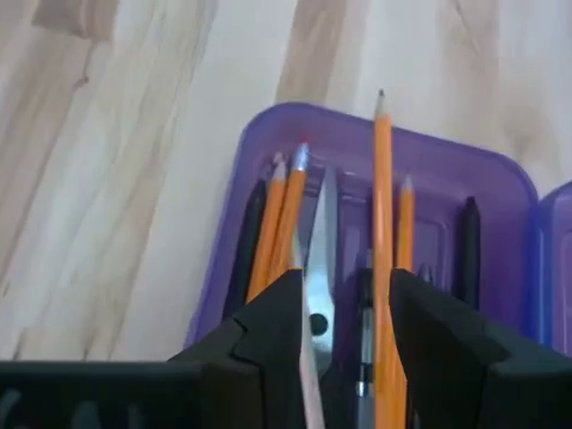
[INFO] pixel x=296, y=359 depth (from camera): 3 in.
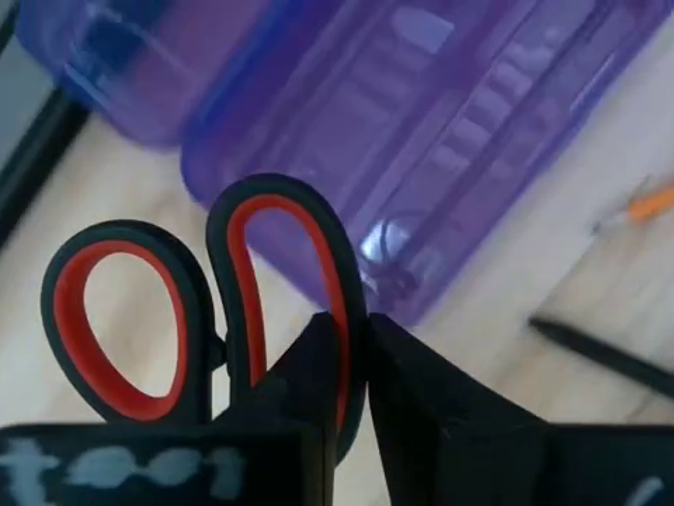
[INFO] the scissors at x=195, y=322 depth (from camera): 4 in.
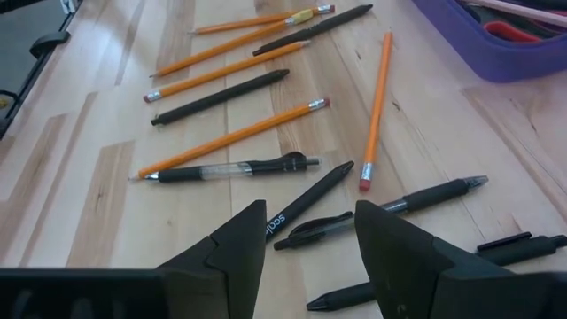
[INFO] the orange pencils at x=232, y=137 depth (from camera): 10 in.
